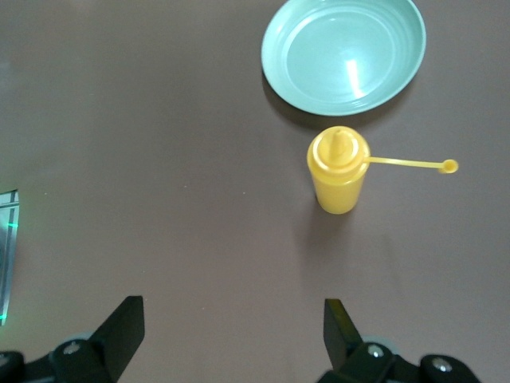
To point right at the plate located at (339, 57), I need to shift 12.1 centimetres right and 20.8 centimetres up.
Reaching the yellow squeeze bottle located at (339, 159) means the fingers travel 7.1 centimetres right, 7.7 centimetres up and 6.8 centimetres forward.
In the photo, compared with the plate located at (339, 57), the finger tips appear lower.
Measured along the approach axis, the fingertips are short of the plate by 26.4 centimetres.
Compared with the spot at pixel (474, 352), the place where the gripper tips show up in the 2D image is higher.
